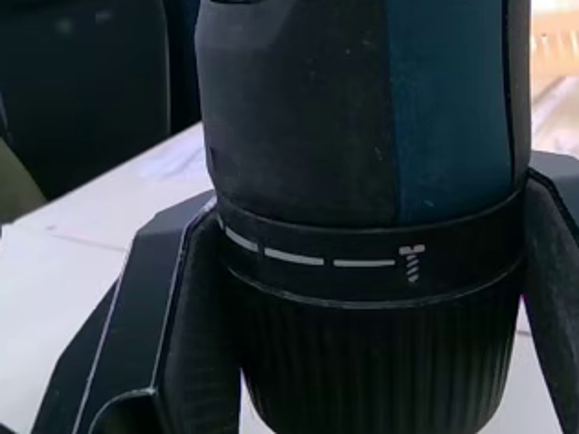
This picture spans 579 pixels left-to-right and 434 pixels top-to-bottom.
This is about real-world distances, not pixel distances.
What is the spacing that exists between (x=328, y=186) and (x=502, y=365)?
0.036 meters

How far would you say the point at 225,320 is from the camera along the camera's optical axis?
88 millimetres

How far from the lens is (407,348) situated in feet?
0.264

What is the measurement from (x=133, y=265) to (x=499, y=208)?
0.039 metres

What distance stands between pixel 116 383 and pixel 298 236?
0.024 metres

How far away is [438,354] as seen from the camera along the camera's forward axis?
8.2 centimetres

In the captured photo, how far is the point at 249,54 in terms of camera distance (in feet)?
0.235

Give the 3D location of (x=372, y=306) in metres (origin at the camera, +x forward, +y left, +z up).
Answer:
(0.078, -0.009, -0.009)

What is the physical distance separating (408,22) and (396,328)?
3.2cm

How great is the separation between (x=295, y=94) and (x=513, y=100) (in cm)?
2.4

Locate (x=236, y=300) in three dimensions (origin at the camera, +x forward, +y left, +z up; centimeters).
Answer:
(8.7, 0.6, -1.0)

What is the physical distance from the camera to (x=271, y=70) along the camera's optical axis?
0.233 feet

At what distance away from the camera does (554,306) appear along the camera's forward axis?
3.04 inches

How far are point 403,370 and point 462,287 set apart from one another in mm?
12

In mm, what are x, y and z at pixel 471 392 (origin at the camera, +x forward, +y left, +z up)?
(88, -22, -21)

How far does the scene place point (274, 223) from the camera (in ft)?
0.254

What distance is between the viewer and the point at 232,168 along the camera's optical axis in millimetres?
79

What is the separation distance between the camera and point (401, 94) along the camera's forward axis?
2.74 inches
